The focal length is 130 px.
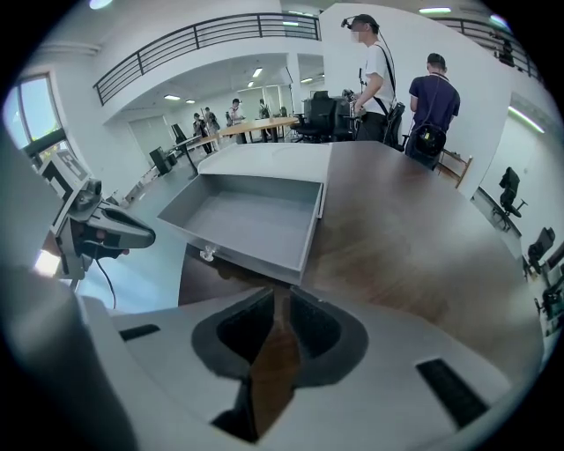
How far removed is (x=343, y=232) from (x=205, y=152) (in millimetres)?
4708

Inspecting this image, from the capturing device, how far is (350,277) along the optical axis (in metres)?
0.152

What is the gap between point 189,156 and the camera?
2264 millimetres

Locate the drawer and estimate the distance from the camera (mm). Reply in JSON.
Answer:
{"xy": [243, 217], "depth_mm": 230}

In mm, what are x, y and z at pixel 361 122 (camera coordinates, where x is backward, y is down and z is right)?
(-1792, -1776, 1379)

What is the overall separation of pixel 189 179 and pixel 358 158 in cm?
319.8

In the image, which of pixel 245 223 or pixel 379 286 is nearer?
pixel 379 286

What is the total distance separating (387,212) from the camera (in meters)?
0.217

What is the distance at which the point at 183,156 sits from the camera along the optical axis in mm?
3798

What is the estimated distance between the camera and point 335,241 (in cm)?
19.0

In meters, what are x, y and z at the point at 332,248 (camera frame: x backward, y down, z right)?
(-0.182, 0.035, 0.071)

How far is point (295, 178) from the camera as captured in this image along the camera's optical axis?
18.3cm

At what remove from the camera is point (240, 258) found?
0.500ft

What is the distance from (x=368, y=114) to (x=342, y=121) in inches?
21.82

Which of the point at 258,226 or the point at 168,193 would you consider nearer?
the point at 258,226

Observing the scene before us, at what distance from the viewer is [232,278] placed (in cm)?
16.6

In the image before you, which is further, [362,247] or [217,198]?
[217,198]

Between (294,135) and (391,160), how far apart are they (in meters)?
3.617
